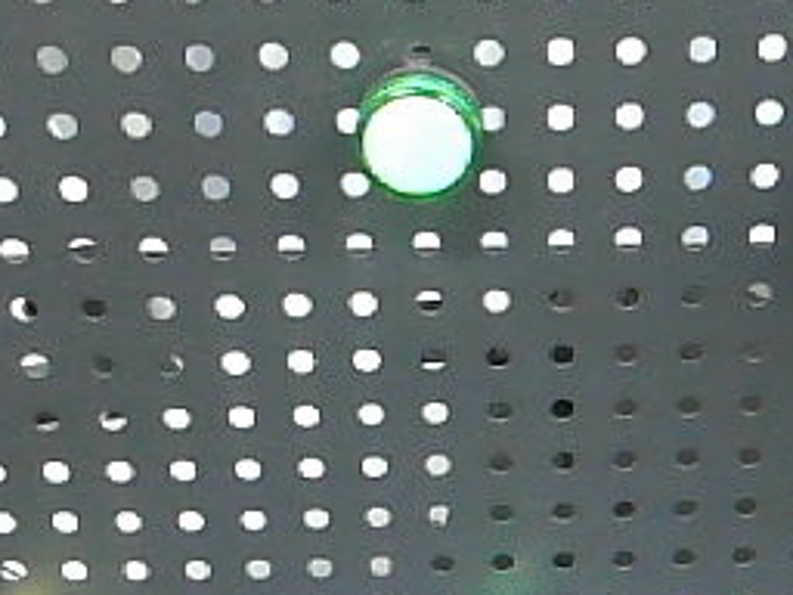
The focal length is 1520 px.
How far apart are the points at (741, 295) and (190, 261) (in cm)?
13.0
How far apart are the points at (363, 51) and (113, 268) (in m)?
0.081
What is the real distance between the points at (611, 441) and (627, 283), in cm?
4.4
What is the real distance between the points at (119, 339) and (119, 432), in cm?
2.7
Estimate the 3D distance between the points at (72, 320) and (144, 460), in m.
0.041
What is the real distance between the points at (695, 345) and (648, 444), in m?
0.031
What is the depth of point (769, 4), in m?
0.334
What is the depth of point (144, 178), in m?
0.345
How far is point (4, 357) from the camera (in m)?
0.368
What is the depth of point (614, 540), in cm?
39.7
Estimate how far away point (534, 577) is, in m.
0.403
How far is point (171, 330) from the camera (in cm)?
36.4
